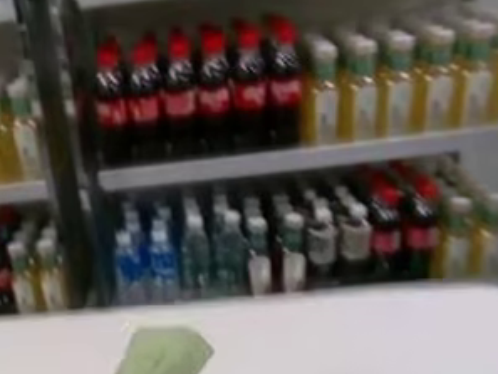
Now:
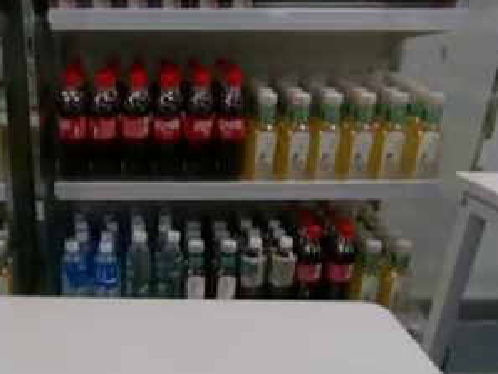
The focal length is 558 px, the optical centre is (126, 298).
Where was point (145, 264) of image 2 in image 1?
[202, 249]
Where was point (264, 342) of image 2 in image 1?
[361, 351]
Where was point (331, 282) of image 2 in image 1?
[412, 249]
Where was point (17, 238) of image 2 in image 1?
[65, 236]
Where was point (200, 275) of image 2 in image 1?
[264, 255]
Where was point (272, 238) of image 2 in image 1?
[340, 207]
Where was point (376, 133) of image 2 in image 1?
[456, 75]
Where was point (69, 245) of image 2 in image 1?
[120, 238]
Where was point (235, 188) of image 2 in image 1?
[296, 157]
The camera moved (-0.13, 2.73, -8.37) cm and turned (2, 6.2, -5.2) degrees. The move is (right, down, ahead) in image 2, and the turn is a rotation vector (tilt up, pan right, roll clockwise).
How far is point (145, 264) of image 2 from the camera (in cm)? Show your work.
Match in image 1: (202, 249)
Lens distortion: small
Corrected for the turn = (202, 249) rotated by (-2, -6.2, 5.2) degrees = (144, 273)
Disparity in y = 273 - 264 = 9 px, too small to triangulate
Depth: about 135.6 cm
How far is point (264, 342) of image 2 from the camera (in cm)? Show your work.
Match in image 1: (361, 351)
Lens distortion: small
Corrected for the turn = (361, 351) rotated by (-2, -6.2, 5.2) degrees = (287, 386)
Disparity in y = 386 - 342 = 44 px
Pixels from centre = 386 - 298 = 88 px
Depth = (focal length * move down - pixels from centre * move ahead) / disparity = (558 * 2.73 - 88 * (-8.37)) / 44 = (1523.34 - (-736.56)) / 44 = 2259.9 / 44 = 51.4 cm
